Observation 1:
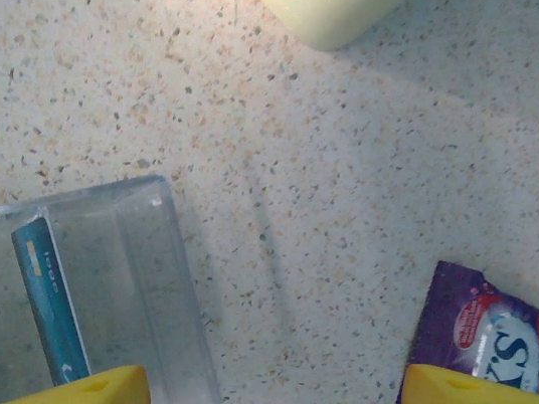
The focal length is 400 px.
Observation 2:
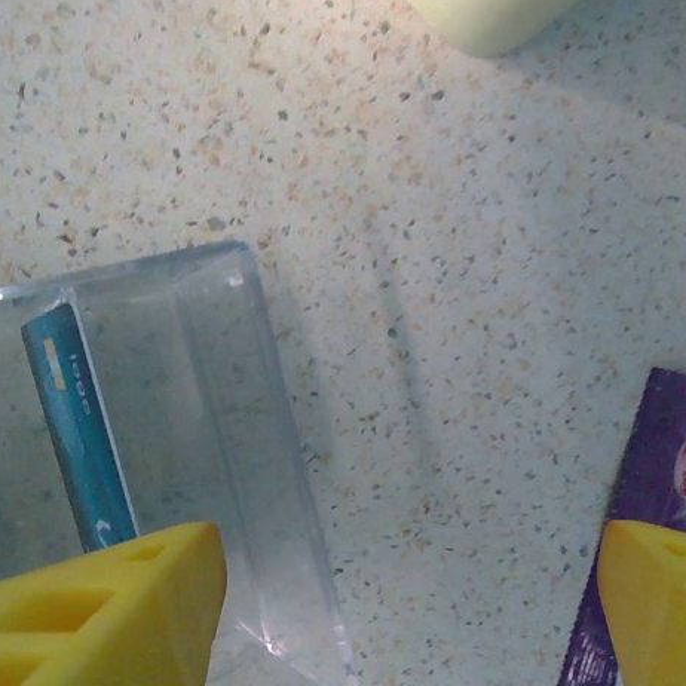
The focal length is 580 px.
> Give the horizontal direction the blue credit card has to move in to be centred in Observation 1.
right
